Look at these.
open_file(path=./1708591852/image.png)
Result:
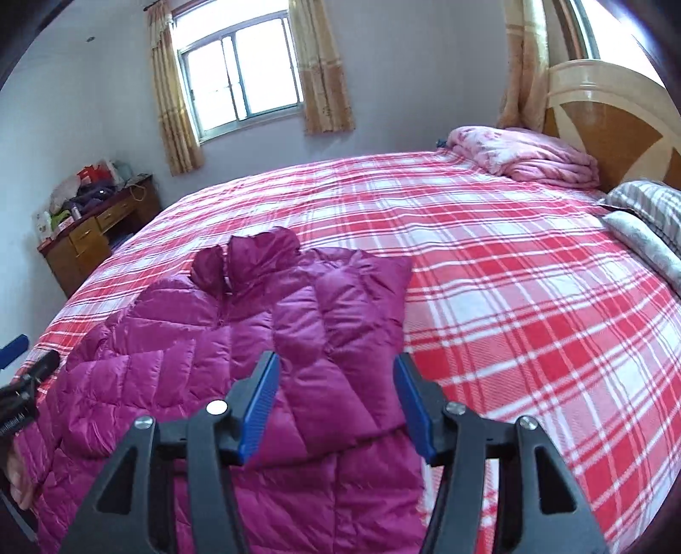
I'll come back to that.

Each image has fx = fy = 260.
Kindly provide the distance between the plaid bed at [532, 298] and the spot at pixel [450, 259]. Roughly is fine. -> 131 mm.
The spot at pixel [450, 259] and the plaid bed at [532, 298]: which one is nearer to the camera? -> The plaid bed at [532, 298].
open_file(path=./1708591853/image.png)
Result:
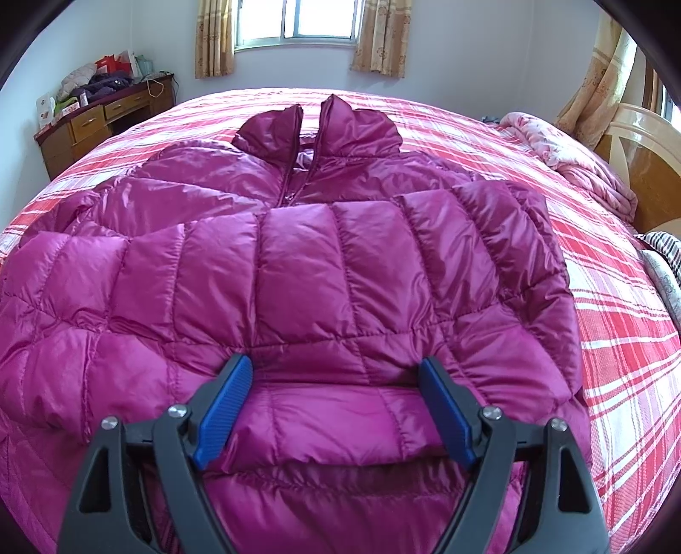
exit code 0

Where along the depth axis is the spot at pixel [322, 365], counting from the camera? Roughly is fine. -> 106 mm.
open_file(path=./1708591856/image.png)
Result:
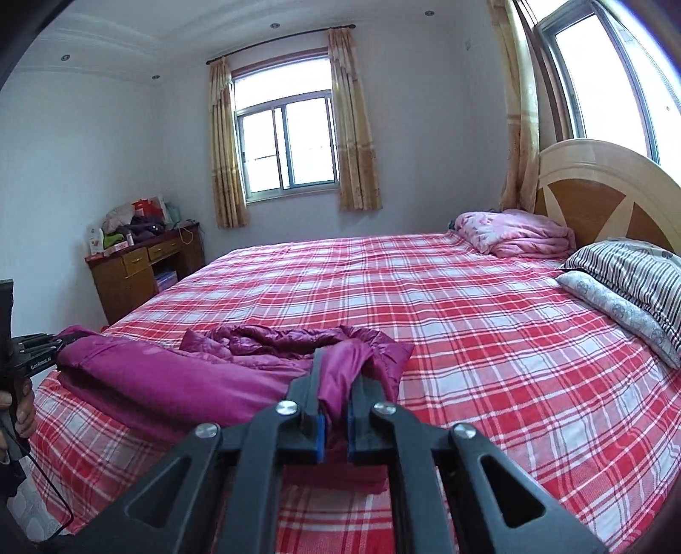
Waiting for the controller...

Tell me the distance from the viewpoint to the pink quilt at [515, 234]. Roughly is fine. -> 873 mm.
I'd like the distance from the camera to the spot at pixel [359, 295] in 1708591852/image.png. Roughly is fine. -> 231 mm.
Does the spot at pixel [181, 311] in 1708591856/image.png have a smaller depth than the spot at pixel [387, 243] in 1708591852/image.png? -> No.
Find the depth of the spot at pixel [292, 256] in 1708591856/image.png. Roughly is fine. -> 1245 mm.
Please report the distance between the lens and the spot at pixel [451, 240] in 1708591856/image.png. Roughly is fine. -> 1204 mm.
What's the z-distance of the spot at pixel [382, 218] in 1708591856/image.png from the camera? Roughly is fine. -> 2271 mm.
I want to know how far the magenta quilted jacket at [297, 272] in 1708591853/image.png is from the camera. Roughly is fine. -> 121 mm.
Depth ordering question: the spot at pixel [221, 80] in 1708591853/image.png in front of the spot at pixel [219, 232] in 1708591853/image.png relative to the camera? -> No.
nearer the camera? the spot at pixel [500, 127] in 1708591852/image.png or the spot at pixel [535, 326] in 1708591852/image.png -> The spot at pixel [535, 326] in 1708591852/image.png.
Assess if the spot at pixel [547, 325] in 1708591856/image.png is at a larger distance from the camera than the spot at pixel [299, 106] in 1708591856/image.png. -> No.
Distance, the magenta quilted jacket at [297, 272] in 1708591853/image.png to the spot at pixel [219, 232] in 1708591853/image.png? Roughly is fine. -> 51 mm.
